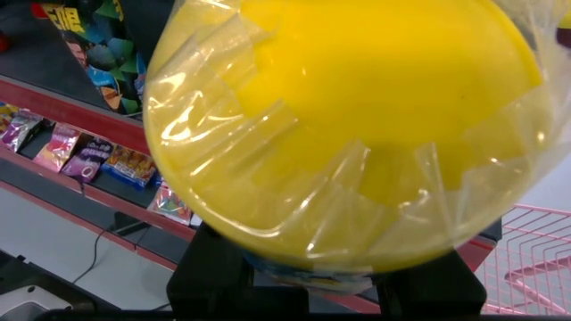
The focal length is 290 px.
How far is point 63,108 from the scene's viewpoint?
0.44 m

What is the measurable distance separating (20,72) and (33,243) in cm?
112.5

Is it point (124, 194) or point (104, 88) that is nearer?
point (104, 88)

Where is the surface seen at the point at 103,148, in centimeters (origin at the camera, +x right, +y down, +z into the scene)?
(-52.3, -3.4, 87.6)

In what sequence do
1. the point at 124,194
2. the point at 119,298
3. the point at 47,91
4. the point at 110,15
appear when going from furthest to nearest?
the point at 119,298 > the point at 124,194 > the point at 47,91 > the point at 110,15

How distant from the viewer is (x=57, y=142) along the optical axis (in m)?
0.90

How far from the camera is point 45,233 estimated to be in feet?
4.20

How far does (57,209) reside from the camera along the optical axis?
4.234 feet

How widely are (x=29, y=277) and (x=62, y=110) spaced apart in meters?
0.23

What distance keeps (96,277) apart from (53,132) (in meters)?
0.60

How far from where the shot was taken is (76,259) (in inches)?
47.75

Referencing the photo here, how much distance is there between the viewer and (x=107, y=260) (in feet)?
3.95

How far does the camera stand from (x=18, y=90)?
0.46 metres

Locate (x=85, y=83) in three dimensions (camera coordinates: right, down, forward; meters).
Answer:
(-0.299, -0.117, 0.453)

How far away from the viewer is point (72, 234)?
126.6cm

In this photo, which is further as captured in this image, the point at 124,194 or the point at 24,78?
the point at 124,194

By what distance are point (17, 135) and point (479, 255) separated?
1202 mm

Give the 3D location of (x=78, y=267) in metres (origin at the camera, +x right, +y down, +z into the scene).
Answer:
(-0.813, 0.433, 1.197)

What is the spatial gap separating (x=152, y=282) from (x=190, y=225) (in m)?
0.58

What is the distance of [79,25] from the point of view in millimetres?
305

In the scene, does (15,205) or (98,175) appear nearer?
(98,175)

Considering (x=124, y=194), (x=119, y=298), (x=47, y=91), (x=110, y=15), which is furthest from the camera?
(x=119, y=298)

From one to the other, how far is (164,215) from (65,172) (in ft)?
1.13
